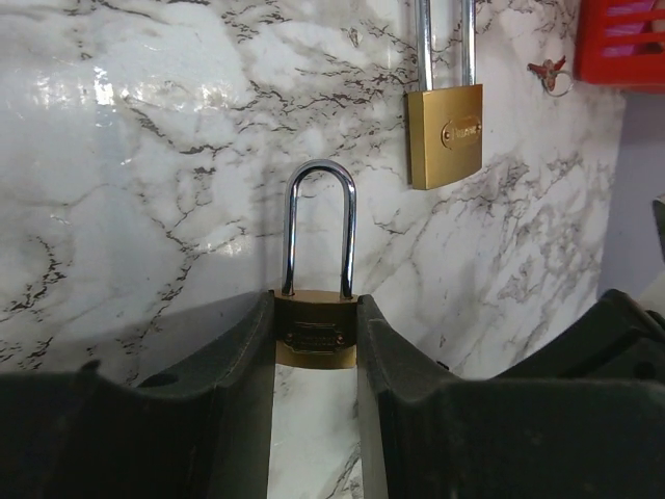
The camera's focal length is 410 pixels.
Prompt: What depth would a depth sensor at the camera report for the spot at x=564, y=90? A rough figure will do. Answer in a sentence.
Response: The distance from the camera to the spot at x=564, y=90 is 13 inches.

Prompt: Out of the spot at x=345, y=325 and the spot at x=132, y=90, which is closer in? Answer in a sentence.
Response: Of the two, the spot at x=345, y=325 and the spot at x=132, y=90, the one nearest the camera is the spot at x=132, y=90.

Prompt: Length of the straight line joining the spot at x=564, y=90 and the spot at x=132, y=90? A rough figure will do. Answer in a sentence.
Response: The distance separating the spot at x=564, y=90 and the spot at x=132, y=90 is roughly 14 inches.

